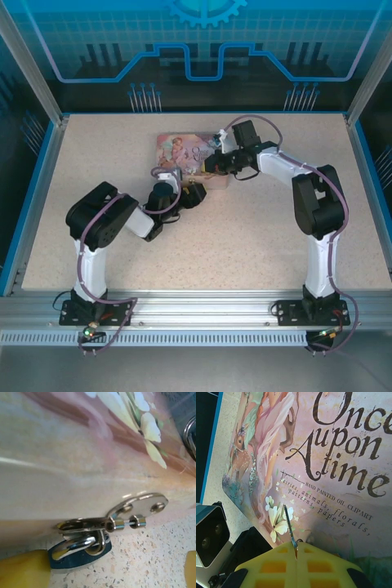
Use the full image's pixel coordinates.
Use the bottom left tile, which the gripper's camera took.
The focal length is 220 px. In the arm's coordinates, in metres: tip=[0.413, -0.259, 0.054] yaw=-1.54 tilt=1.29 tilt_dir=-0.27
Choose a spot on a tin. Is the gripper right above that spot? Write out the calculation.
Tin: at (45, 429)
Where the gripper would land: (60, 580)
Gap right in the image ≈ -0.059 m
Gap up in the image ≈ -0.006 m, after correcting for the viewing angle (in raw pixels, the point is above the landing spot)
Image right, in the arm's axes = (cos(yaw), sin(yaw)) = (cos(-1.54), sin(-1.54)) = (0.031, -1.000)
Image up, in the arm's axes = (-sin(yaw), cos(yaw)) = (1.000, 0.031)
Move = gap right · image right + gap up · image up = -0.059 · (0.031, -1.000) + (-0.006) · (1.000, 0.031) = (-0.008, 0.059) m
Goal = tip + move = (0.413, -0.259) + (-0.008, 0.059) = (0.405, -0.200) m
Length of the move = √((-0.008)² + 0.059²) = 0.060 m
Lined up (within 0.02 m)? 0.060 ≥ 0.02, so no
